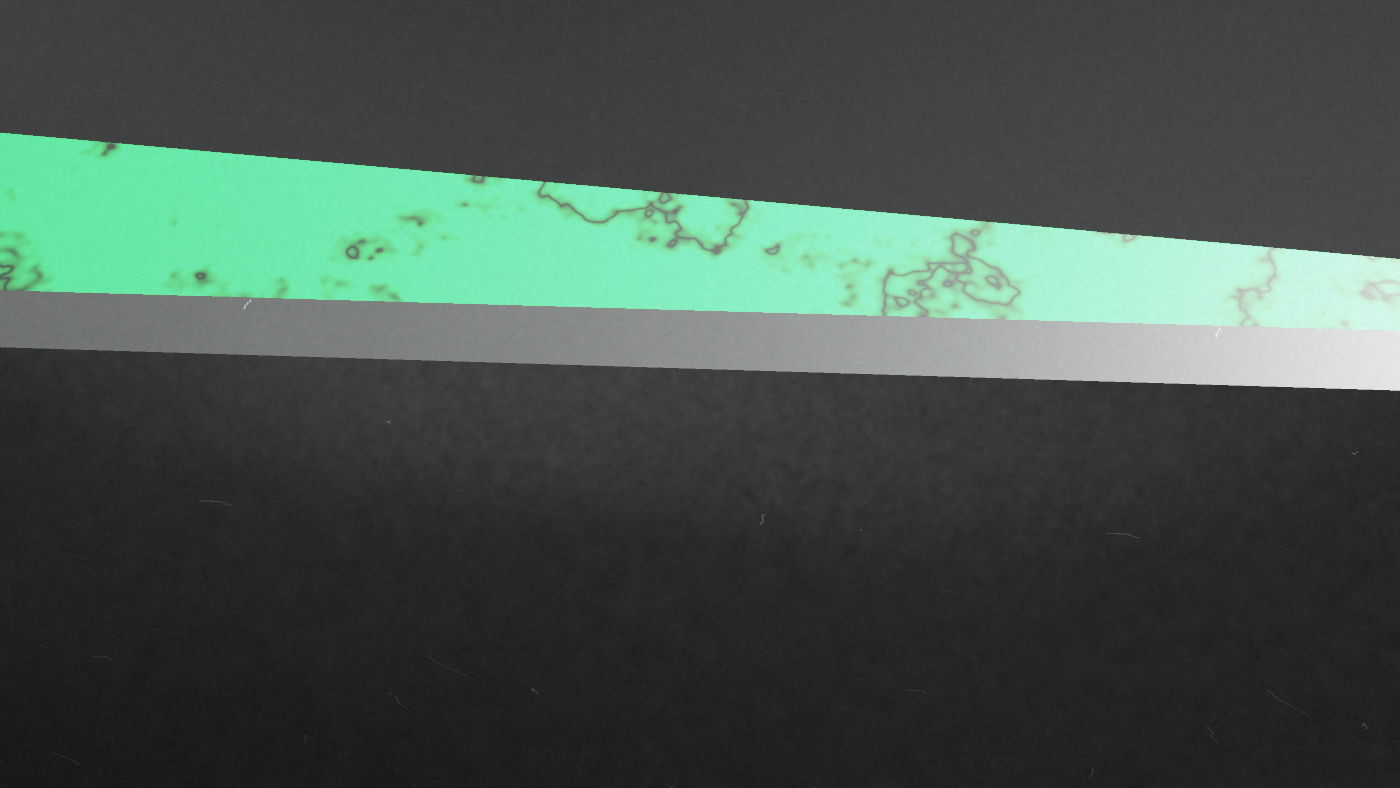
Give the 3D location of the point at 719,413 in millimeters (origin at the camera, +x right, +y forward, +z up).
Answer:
(2, 219, -2)

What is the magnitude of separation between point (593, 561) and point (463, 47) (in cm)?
141.4

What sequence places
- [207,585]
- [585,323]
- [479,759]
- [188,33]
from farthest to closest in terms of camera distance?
[188,33], [479,759], [207,585], [585,323]

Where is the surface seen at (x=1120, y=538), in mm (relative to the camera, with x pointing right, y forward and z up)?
(44, 230, -15)

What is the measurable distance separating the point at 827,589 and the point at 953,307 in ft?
0.483

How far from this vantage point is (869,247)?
1.280 feet

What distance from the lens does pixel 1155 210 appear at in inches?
58.48

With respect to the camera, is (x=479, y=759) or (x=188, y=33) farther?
(x=188, y=33)

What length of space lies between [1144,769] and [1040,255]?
0.465 feet

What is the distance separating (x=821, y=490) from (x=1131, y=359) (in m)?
0.035

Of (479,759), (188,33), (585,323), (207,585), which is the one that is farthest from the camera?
(188,33)

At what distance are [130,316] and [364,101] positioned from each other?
1.389m

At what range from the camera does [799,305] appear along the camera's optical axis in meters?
0.382

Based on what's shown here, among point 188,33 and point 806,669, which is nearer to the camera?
point 806,669

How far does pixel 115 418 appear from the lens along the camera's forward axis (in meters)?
0.227

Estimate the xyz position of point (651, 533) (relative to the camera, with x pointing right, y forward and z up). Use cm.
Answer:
(-0.5, 23.5, -1.5)

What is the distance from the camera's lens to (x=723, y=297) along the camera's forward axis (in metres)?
0.384

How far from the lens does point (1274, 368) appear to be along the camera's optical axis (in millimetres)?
212

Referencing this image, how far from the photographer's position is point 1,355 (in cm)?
22.0

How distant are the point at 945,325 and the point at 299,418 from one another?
0.066 m

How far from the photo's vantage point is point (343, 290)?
38.8 centimetres

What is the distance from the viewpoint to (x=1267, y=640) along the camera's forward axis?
242mm
